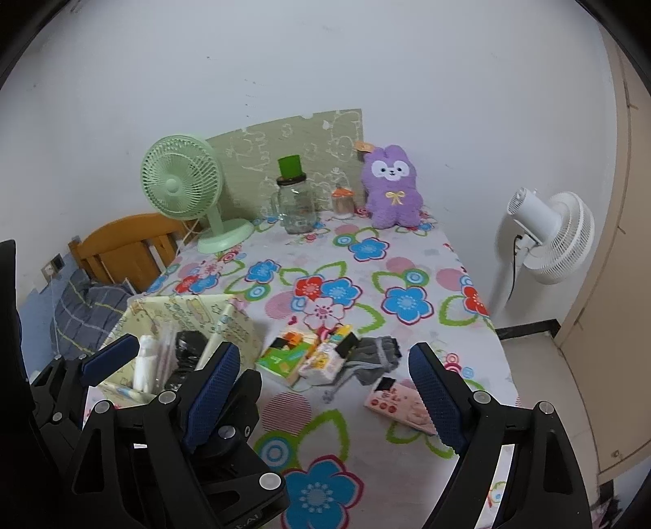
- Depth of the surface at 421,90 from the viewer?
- 473mm
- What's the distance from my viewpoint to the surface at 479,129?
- 504mm
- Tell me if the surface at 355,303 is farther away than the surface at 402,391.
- yes
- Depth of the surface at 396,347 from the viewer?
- 267mm
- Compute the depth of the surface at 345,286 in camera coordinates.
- 422mm
